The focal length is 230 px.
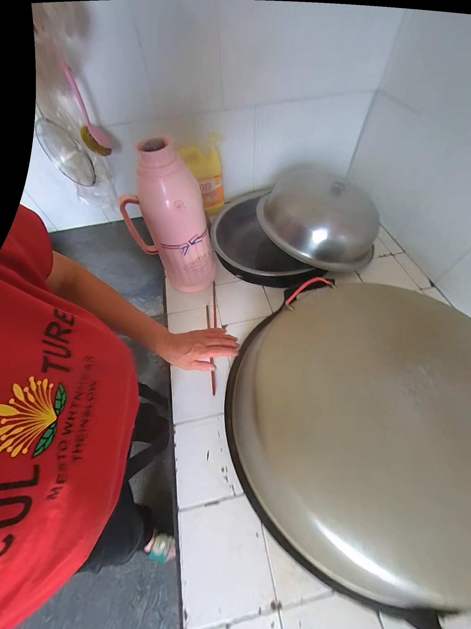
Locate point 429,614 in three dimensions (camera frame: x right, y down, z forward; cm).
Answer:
(30.1, 46.6, 35.7)

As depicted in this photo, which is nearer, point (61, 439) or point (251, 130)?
point (61, 439)

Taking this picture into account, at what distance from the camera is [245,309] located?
0.684m

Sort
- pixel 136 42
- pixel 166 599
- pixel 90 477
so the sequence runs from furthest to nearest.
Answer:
1. pixel 166 599
2. pixel 136 42
3. pixel 90 477

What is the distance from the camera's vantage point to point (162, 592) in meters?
0.871

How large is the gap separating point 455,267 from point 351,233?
30.4cm

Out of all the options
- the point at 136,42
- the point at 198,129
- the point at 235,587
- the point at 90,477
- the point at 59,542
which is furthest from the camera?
the point at 198,129

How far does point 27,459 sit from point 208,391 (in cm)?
39.3

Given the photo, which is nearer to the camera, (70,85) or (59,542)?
(59,542)

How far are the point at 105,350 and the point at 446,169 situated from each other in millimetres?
1245

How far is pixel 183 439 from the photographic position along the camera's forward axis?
49.8 centimetres

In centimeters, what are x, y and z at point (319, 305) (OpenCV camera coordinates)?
(17.9, -1.9, 48.9)

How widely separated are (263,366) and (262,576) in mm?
348

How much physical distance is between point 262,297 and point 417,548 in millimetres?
558

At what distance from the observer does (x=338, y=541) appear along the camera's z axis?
11.98 inches

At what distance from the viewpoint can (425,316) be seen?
17.02 inches

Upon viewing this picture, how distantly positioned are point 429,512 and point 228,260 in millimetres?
655

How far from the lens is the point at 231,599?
373mm

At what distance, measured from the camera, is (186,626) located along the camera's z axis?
0.359 meters

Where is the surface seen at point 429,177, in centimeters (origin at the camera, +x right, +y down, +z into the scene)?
(80.0, -56.4, 94.6)

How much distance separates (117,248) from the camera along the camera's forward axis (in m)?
1.027

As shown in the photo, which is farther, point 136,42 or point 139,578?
point 139,578

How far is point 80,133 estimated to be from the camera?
2.127ft
